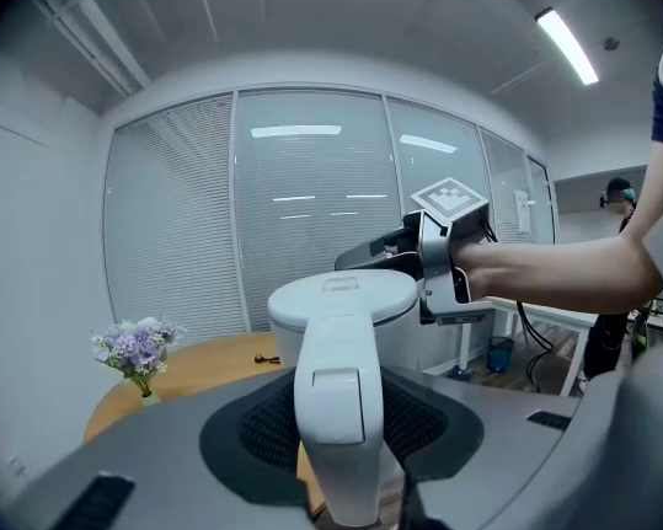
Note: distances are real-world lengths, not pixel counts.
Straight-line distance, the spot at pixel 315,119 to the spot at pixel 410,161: 715 millimetres.
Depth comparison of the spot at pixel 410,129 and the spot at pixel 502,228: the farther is the spot at pixel 502,228.
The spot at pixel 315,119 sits 1068 millimetres from the camera.
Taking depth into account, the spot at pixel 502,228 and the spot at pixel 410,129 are 1292 millimetres apart.
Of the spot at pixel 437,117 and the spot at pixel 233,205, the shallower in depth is the spot at pixel 233,205.
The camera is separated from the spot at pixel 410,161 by 1192 millimetres.
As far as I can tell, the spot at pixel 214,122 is 940 millimetres from the camera.
